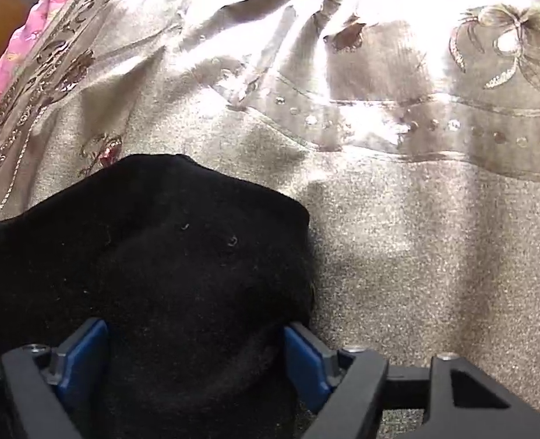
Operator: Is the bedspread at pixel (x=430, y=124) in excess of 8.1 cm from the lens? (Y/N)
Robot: Y
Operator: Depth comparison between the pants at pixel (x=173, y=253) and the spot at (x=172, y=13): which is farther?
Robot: The spot at (x=172, y=13)
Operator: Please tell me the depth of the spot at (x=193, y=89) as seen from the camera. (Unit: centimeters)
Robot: ~27.0 cm
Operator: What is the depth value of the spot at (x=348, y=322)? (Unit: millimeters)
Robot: ~153 mm
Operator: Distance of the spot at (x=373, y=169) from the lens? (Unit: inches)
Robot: ~7.2 in
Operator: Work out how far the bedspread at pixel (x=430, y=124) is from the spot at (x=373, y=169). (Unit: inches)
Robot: ~1.3 in
